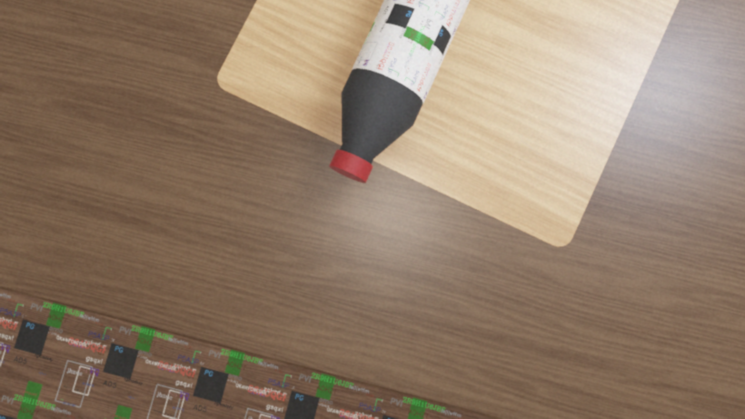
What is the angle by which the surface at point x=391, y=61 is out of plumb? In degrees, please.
87°
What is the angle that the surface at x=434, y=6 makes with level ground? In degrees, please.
21°
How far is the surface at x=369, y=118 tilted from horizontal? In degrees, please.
25°
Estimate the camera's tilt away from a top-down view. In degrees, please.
7°
